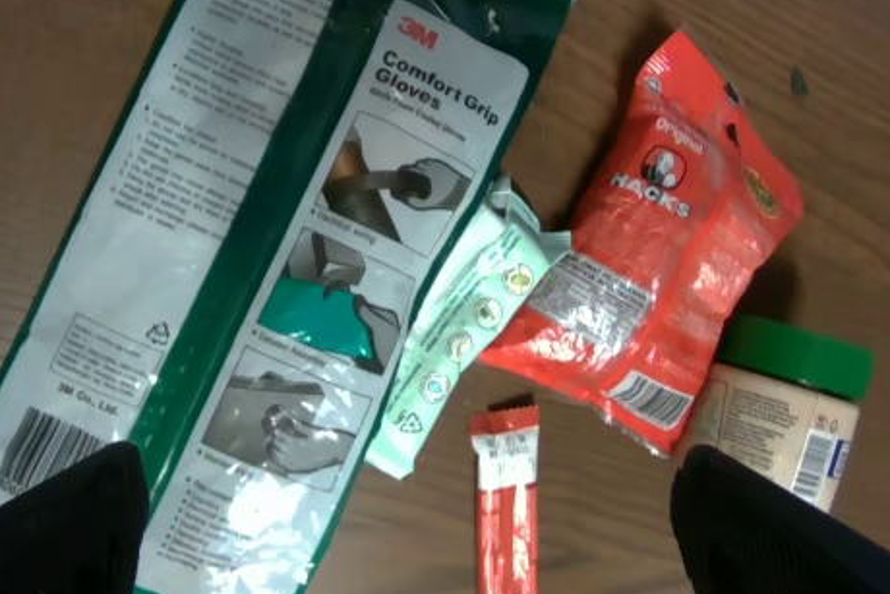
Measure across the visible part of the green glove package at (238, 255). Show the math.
Physical size ~ 12.6 cm
Endpoints: (91, 185), (403, 334)
Size in pixels = sqrt((403 - 91)**2 + (334 - 185)**2) = 346 px
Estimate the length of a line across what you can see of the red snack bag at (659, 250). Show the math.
Physical size ~ 15.4 cm
Endpoints: (578, 400), (740, 105)
Size in pixels = sqrt((740 - 578)**2 + (400 - 105)**2) = 337 px
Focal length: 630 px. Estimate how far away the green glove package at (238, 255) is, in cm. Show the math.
Distance from the camera = focal length * physical size / size in pixels = 630 * 12.6 / 346 = 22.9 cm
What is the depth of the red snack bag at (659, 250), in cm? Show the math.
Distance from the camera = focal length * physical size / size in pixels = 630 * 15.4 / 337 = 28.8 cm
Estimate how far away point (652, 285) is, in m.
0.265
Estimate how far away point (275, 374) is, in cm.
22.7
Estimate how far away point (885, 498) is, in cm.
37.2
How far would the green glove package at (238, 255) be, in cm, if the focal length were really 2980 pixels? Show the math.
Distance from the camera = focal length * physical size / size in pixels = 2980 * 12.6 / 346 = 108.5 cm
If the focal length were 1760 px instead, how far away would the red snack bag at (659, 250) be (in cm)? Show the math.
Distance from the camera = focal length * physical size / size in pixels = 1760 * 15.4 / 337 = 80.4 cm
